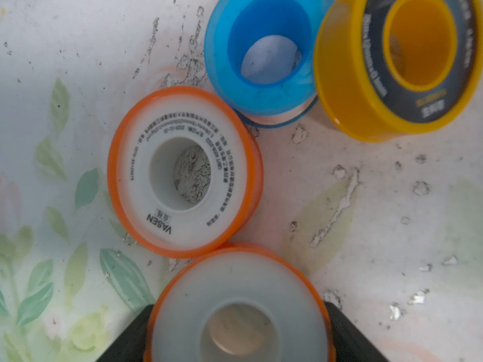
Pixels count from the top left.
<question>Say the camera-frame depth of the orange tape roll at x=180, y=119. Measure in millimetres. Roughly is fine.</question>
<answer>Roughly 94mm from the viewpoint.</answer>
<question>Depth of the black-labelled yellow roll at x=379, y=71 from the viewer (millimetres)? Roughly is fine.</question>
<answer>67mm.</answer>
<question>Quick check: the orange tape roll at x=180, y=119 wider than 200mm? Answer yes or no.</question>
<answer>No</answer>
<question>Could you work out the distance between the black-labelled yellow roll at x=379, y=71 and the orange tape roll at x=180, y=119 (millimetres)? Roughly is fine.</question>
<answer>75mm</answer>
